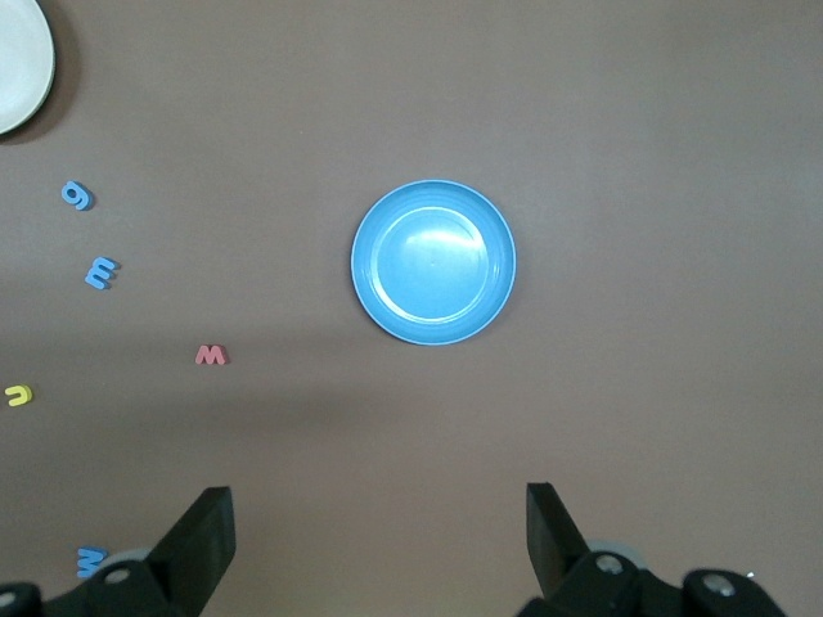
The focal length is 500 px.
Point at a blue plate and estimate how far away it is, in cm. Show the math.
Position in the image: (432, 251)
Endpoints: (433, 180), (433, 345)
Span in the image = 345 - 180 = 165 px
Actual span ≈ 19.7 cm
Depth = focal length · actual span / span in the image = 500 · 19.7 / 165 = 59.7 cm
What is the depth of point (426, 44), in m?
0.594
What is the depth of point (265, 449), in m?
0.634
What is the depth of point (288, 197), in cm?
60.5
